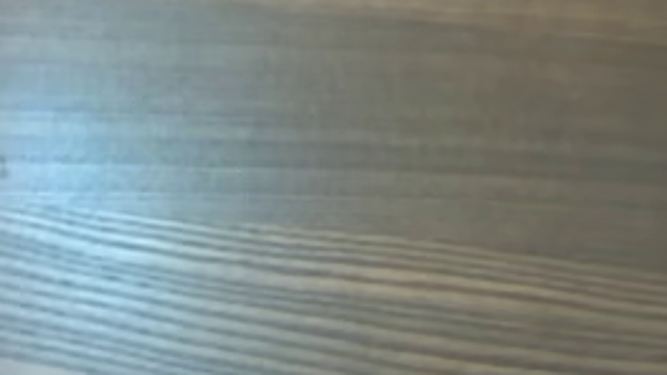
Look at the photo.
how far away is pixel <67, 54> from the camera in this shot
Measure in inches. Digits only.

17.5

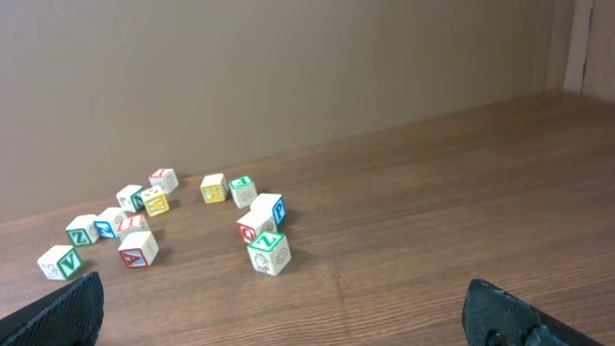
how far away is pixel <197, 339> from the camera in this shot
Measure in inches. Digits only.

12.9

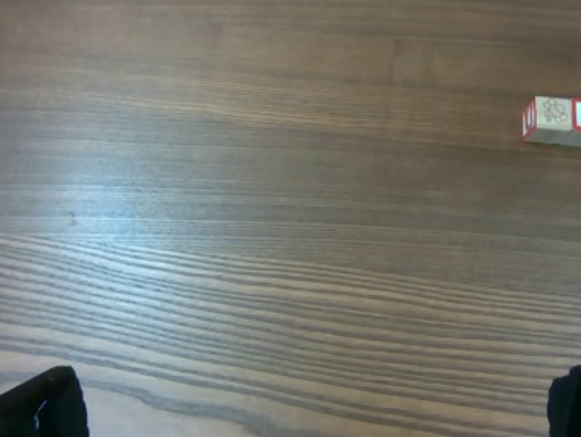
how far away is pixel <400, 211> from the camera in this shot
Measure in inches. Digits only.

16.3

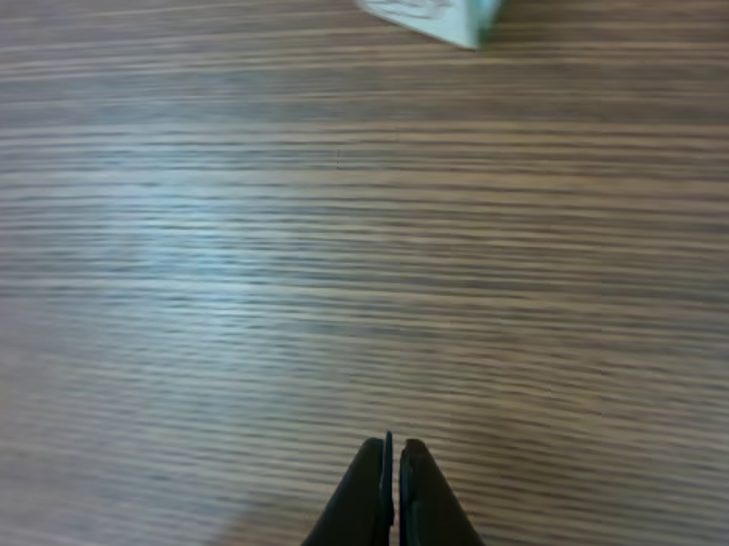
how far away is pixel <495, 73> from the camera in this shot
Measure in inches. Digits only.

4.9

